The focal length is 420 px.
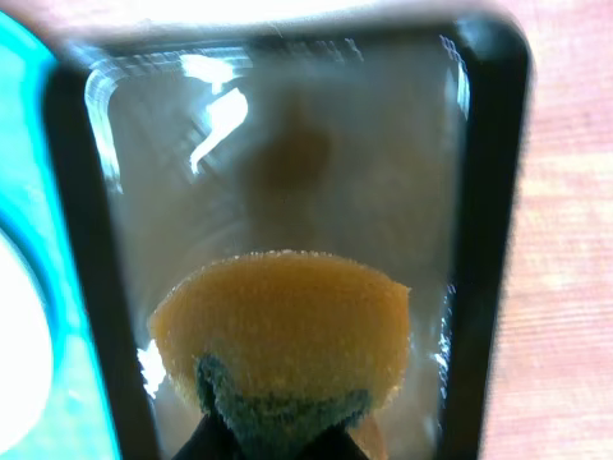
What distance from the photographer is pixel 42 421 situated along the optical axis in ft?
0.800

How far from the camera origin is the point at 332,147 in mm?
201

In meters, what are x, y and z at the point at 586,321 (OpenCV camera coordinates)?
(0.156, 0.051, 0.245)

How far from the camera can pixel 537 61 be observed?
0.649 ft

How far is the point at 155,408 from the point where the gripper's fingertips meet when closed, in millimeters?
183

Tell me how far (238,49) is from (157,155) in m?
0.062

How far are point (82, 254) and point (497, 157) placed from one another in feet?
0.710

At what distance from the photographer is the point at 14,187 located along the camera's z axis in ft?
0.647

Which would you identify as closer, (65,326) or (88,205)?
(88,205)

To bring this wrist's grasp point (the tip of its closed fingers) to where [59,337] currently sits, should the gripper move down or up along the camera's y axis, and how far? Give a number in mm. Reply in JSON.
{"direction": "down", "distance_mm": 28}

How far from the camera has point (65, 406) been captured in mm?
241

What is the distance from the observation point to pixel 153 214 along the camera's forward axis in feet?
0.670

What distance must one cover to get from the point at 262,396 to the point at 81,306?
192 millimetres

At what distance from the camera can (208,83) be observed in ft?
0.618

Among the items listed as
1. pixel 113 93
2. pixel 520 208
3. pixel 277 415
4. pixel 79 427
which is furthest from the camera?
pixel 79 427

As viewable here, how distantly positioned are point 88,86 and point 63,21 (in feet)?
0.097

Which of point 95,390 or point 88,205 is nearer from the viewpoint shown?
point 88,205

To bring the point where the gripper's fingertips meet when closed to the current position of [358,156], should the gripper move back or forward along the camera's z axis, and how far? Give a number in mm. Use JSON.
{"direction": "forward", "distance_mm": 109}

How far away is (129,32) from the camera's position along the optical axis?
0.181 meters

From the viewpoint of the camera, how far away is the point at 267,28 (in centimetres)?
18.4

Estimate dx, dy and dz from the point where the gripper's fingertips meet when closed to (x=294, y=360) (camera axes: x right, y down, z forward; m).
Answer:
(0.007, -0.012, -0.023)

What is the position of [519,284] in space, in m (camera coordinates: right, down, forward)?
(0.115, 0.030, 0.235)

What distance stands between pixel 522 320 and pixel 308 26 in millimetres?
194

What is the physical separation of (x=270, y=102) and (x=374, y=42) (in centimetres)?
5.4

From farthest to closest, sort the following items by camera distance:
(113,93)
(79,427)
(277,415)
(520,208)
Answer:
(79,427), (520,208), (113,93), (277,415)

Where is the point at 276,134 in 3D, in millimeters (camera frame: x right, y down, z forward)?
(-15, -45, 197)
